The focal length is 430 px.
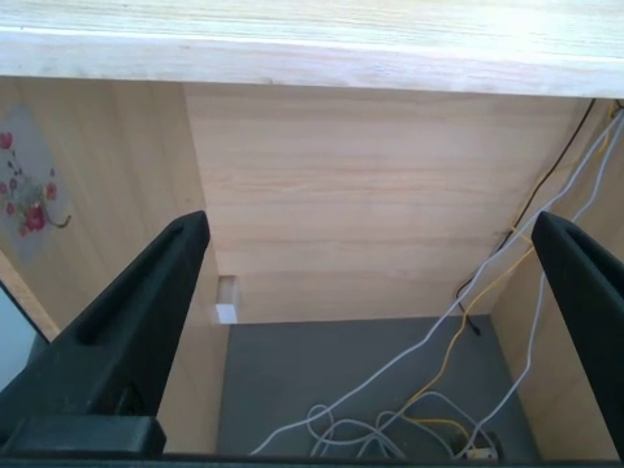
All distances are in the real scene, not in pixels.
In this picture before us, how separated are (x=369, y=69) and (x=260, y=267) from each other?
79.2cm

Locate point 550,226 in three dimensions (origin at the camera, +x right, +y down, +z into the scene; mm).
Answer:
(71, -2, 123)

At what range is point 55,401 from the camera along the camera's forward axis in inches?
2.86

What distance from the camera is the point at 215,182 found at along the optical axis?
77.0 centimetres

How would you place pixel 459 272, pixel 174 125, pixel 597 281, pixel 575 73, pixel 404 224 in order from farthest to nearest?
1. pixel 459 272
2. pixel 404 224
3. pixel 174 125
4. pixel 575 73
5. pixel 597 281

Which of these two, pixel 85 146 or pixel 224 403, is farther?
pixel 224 403

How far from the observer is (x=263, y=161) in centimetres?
74.6

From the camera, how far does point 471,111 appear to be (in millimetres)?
704

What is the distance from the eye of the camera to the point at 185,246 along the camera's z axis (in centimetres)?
11.8

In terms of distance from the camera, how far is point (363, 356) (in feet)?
3.46

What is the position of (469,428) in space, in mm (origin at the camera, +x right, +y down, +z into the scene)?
(364, 450, 960)

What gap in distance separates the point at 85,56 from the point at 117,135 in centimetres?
26.7

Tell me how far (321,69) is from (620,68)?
132 millimetres

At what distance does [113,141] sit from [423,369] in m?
0.88

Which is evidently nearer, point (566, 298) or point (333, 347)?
point (566, 298)

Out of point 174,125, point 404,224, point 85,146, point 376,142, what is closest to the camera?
point 85,146

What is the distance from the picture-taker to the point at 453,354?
1065 mm

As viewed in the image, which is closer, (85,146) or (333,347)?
(85,146)

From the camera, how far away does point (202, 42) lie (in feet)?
0.57

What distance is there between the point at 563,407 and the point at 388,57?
0.94 meters

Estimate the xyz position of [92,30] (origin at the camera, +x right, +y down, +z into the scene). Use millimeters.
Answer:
(-85, -79, 174)

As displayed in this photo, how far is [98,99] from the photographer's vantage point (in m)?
0.39

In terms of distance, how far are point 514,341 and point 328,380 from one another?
0.47 metres
